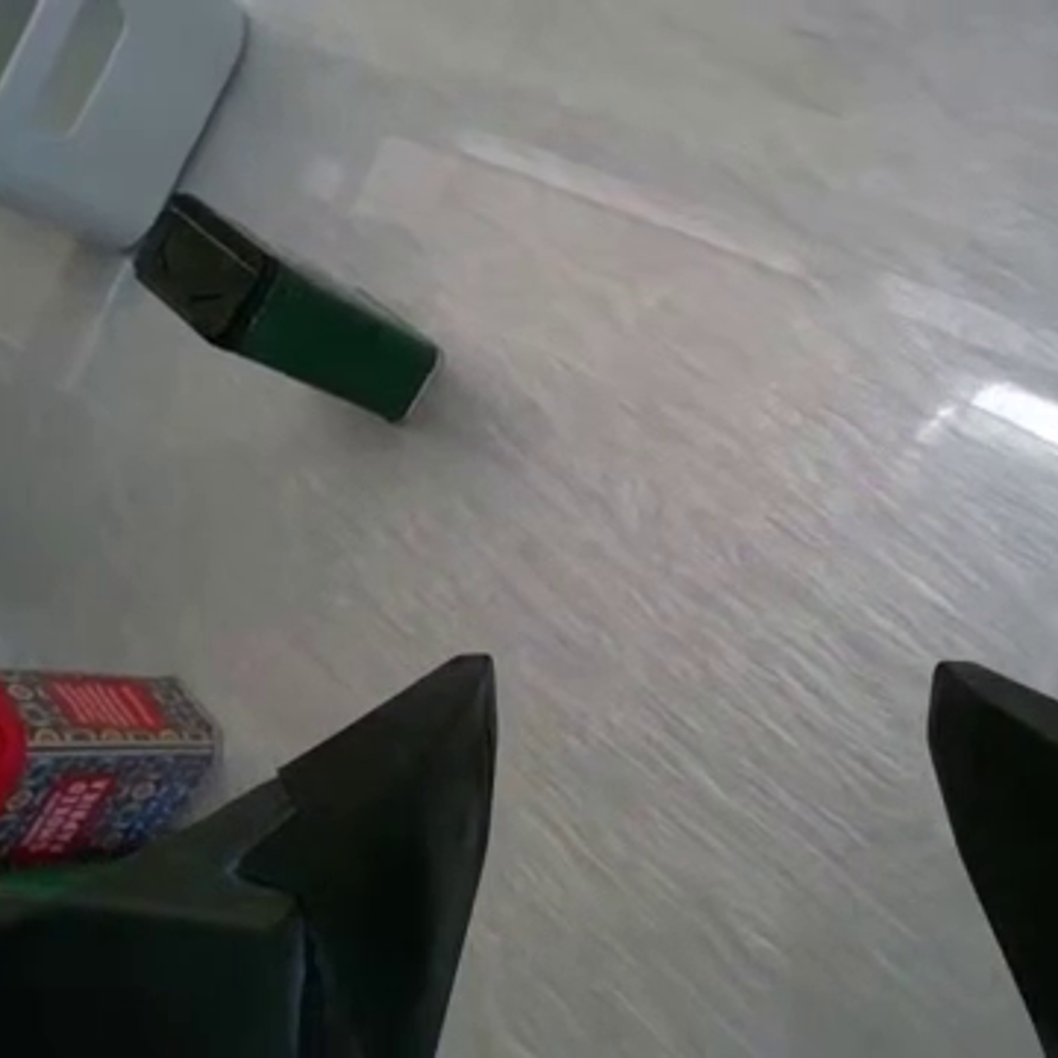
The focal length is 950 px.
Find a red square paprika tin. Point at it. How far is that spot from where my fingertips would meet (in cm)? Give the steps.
Where the fingertips would meet: at (720, 697), depth ~ 10.9 cm
Red square paprika tin: at (57, 762), depth ~ 29.4 cm
Ahead = object depth - fingertip depth = 29.4 - 10.9 = 18.5 cm
Right of the fingertips ~ -18.9 cm
Down from the fingertips ~ 5.2 cm
Total distance = sqrt(ahead**2 + right**2 + down**2) = sqrt(18.5**2 + (-18.9)**2 + 5.2**2) = 27.0 cm
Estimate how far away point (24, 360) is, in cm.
46.5
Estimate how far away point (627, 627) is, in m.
0.289
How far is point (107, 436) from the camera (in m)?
0.422
